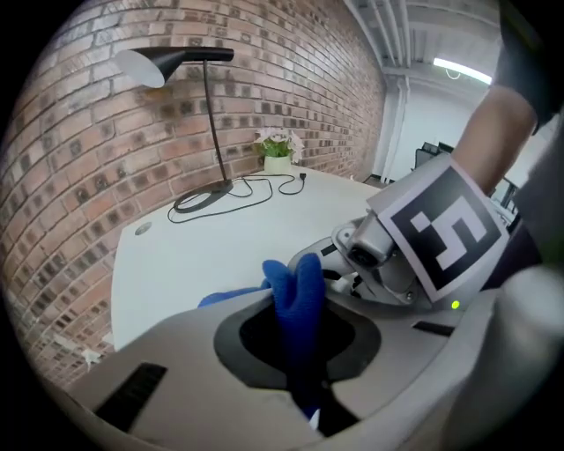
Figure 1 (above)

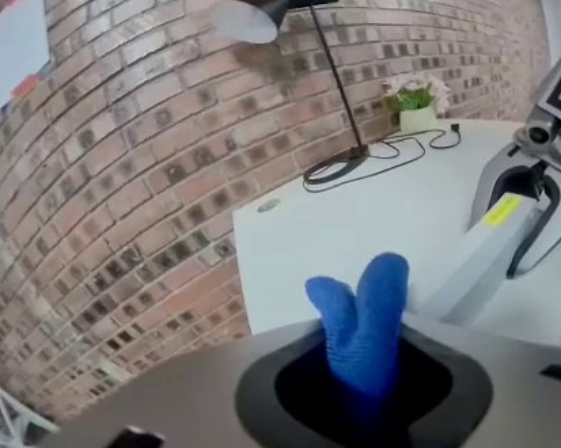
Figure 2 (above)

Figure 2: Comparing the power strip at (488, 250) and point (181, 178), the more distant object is point (181, 178).
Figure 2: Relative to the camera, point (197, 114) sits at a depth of 19 in.
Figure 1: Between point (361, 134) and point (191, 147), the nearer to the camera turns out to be point (191, 147).
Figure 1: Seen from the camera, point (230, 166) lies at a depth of 19 in.
